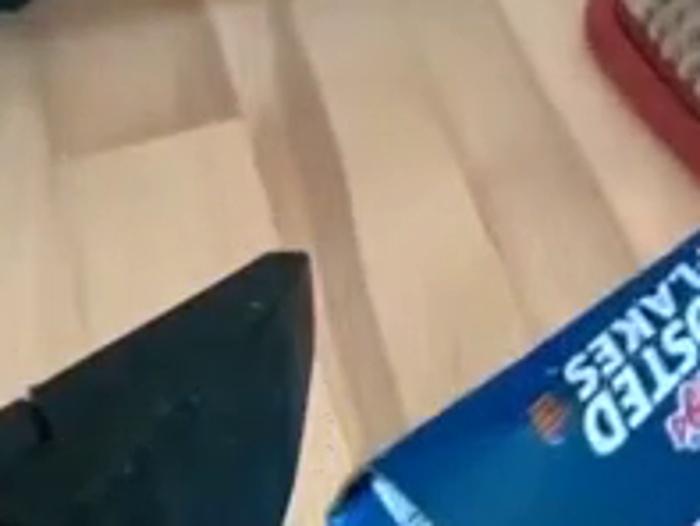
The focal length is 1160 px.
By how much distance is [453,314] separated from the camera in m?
0.272

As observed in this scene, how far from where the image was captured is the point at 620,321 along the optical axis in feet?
0.449

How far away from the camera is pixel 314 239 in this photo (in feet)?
0.929

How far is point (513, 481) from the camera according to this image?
127 millimetres

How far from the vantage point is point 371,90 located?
11.98 inches

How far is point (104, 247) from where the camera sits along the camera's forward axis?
28.4cm

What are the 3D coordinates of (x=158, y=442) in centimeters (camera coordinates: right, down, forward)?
(-1.1, 1.1, 7.6)

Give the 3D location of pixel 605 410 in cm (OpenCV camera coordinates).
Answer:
(2.9, 1.7, 13.1)

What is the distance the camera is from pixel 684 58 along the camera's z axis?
0.949 ft

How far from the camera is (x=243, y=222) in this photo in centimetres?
28.6

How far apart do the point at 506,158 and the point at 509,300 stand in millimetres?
41

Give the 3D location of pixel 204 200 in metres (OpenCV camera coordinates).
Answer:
(-0.034, -0.016, 0.290)

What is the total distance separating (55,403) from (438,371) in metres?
0.191

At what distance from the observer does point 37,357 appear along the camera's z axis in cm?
27.1

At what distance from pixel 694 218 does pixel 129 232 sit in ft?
0.452

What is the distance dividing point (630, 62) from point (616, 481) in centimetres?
19.3
